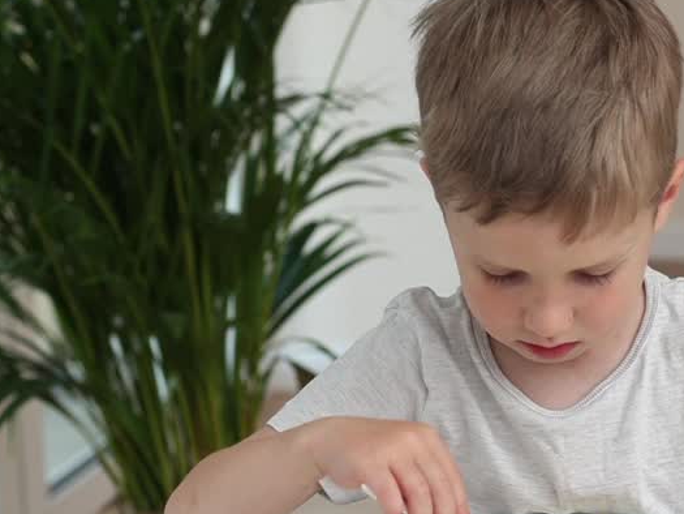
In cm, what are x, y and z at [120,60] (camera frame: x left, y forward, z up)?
(27, 230, 24)

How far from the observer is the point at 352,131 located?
12.6 feet

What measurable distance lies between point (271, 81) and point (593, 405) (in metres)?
1.10

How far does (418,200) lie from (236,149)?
144 centimetres

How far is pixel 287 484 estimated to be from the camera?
131 cm

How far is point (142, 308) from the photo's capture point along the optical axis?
2.46 m

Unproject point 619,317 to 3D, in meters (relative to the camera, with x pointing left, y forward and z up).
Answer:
(-0.20, 1.35, -0.04)

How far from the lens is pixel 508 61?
1293 mm

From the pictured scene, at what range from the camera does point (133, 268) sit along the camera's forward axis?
8.05 feet

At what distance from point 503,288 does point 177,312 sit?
1.30m

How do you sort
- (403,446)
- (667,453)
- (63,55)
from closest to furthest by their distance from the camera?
1. (403,446)
2. (667,453)
3. (63,55)

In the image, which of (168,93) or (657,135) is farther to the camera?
(168,93)

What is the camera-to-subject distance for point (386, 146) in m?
4.31

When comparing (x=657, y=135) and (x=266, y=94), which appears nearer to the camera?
(x=657, y=135)

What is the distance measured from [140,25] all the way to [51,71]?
15 cm

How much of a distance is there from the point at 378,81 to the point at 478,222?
8.57 feet

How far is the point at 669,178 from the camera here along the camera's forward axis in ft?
4.41

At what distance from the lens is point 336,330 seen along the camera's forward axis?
4.20m

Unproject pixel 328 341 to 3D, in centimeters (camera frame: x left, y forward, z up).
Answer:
(3, 425, -19)

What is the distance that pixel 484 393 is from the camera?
1.52 metres

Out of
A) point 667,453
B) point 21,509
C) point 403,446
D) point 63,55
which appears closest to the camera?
point 403,446

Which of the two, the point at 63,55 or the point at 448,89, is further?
the point at 63,55

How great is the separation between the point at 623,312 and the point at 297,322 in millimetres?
3155
